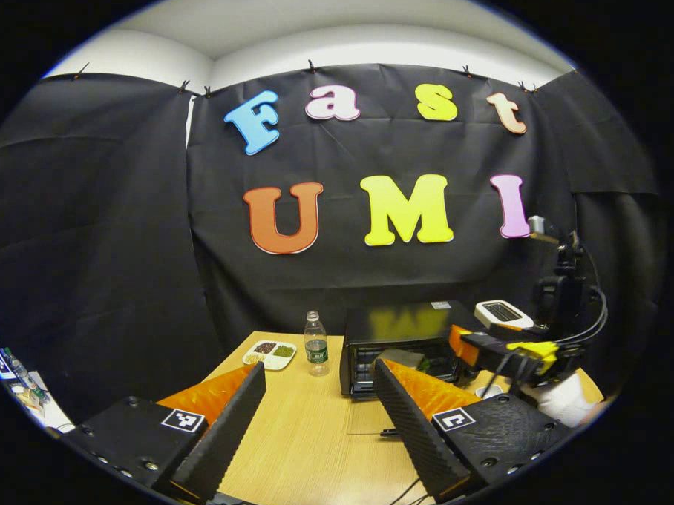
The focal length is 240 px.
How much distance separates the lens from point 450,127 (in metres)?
0.771

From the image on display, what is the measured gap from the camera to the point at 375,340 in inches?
16.70

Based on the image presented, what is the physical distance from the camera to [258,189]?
0.835m

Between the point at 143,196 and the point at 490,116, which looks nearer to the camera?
the point at 143,196

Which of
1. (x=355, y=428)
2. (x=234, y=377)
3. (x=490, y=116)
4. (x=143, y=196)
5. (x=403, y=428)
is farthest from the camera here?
(x=490, y=116)

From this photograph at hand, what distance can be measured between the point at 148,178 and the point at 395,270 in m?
0.963

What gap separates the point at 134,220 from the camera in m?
0.562

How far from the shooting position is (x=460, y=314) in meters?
0.490

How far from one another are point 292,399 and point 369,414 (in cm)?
18.7

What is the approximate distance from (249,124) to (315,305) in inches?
34.44

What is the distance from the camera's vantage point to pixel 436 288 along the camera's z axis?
79.9cm

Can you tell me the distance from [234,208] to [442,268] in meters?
0.813

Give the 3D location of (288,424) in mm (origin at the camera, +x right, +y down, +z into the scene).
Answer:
(-96, 410, 364)

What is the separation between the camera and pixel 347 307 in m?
0.836

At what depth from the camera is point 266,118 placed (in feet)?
2.621

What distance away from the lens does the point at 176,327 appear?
697 millimetres

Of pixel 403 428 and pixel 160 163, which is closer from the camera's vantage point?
pixel 403 428

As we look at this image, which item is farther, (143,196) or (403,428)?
(143,196)

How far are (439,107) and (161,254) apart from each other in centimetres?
128.6

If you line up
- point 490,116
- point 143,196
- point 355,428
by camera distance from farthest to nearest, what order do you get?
point 490,116
point 143,196
point 355,428

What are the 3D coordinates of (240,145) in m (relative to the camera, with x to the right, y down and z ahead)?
(-0.383, -0.502, 0.820)

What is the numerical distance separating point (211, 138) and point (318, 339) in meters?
0.956

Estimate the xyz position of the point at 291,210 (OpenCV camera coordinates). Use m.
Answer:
(-0.165, -0.174, 0.844)
